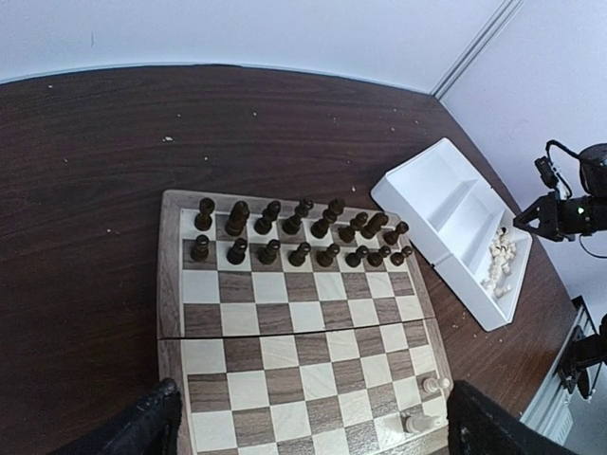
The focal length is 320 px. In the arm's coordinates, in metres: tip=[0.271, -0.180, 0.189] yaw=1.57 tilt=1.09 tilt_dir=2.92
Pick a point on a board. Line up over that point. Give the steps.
Board: at (306, 359)
Going straight down, the gripper lands at: (233, 417)
Gap right in the image ≈ 0.058 m
Gap up in the image ≈ 0.054 m
Image right, in the arm's axes = (cos(yaw), sin(yaw)) = (cos(1.57), sin(1.57)) = (0.001, 1.000)
Image up, in the arm's axes = (-sin(yaw), cos(yaw)) = (-1.000, 0.001)
Move = gap right · image right + gap up · image up = 0.058 · (0.001, 1.000) + 0.054 · (-1.000, 0.001) = (-0.054, 0.058) m
New position = tip + move = (0.271, -0.180) + (-0.054, 0.058) = (0.217, -0.122) m
Distance to move = √((-0.054)² + 0.058²) = 0.079 m
Already lined up (within 0.02 m)? 0.079 ≥ 0.02, so no
